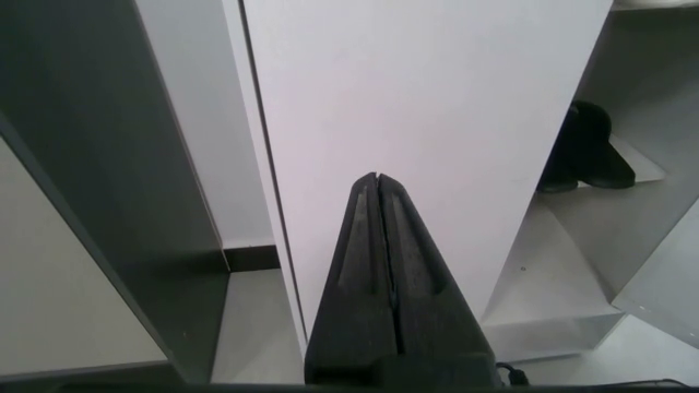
Between the spot at column 123, row 266 and the spot at column 694, row 293, the one that lies farther from the camera is the spot at column 694, row 293.
The spot at column 123, row 266 and the spot at column 644, row 314 sit about 71.0 cm from each other.
The Euclidean distance from the spot at column 623, row 151 to the spot at column 230, row 179 measures 62.1 cm.
